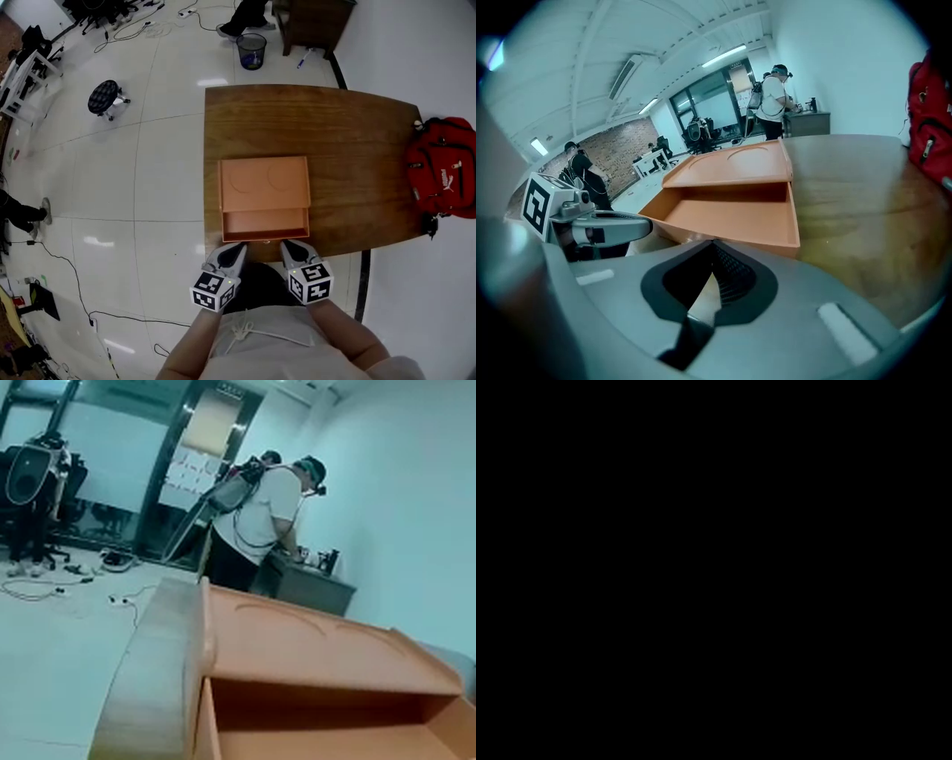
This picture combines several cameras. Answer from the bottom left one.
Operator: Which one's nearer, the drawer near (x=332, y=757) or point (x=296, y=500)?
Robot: drawer near (x=332, y=757)
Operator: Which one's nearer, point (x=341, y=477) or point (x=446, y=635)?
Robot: point (x=446, y=635)
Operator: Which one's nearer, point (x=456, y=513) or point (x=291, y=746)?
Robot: point (x=291, y=746)
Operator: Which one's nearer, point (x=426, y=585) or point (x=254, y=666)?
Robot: point (x=254, y=666)
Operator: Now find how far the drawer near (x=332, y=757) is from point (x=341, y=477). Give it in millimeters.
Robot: 2551
